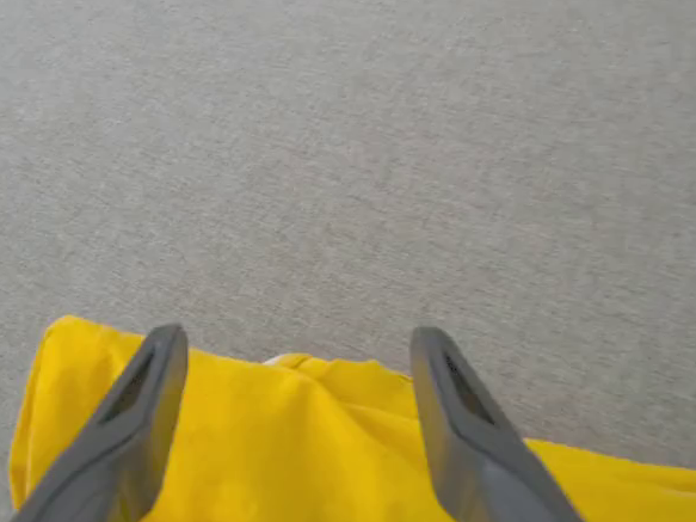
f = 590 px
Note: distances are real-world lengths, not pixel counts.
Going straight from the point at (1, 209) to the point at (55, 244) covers 5 centimetres.
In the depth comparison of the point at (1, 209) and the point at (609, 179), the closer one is the point at (609, 179).
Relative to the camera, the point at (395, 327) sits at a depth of 22 centimetres.
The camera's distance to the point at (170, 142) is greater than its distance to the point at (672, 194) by 6 centimetres.
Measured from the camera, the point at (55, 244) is 27 centimetres away.
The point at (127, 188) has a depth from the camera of 28 centimetres.
